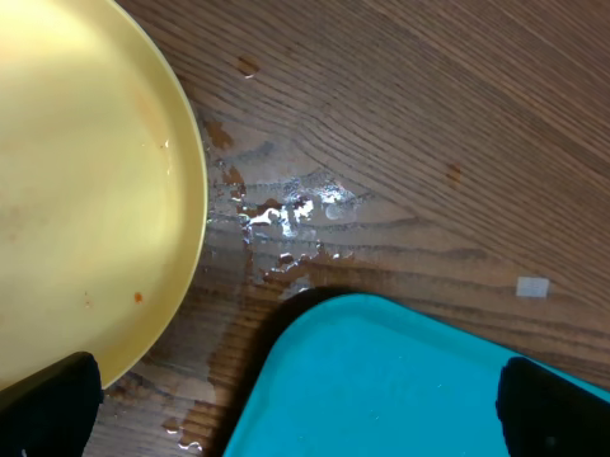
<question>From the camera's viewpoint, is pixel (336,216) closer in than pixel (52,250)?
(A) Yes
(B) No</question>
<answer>(B)</answer>
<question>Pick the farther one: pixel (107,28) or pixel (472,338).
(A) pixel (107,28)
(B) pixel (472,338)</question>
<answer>(B)</answer>
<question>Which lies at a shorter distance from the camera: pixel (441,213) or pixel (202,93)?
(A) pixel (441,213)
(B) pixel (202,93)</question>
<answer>(B)</answer>
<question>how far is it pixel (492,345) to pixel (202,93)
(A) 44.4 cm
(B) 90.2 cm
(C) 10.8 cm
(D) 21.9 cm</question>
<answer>(D)</answer>
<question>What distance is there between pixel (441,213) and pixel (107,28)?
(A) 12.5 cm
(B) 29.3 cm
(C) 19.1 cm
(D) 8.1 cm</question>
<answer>(C)</answer>
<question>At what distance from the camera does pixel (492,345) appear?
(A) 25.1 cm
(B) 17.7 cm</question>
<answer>(A)</answer>
